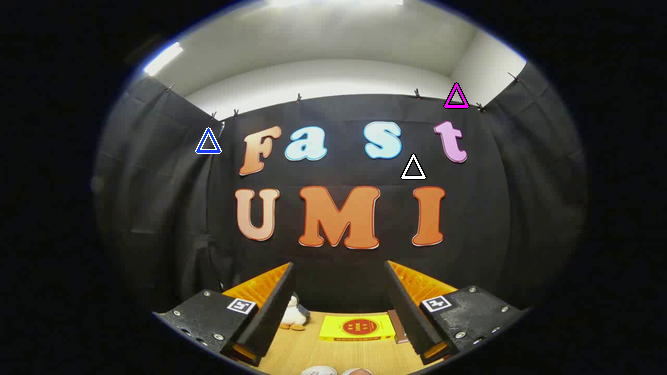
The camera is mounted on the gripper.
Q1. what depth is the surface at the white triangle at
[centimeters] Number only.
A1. 72.2

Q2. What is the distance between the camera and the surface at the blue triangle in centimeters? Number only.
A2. 96.2

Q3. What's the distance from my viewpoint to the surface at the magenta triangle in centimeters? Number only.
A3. 82.9

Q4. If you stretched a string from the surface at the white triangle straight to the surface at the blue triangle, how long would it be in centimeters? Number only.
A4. 139.5

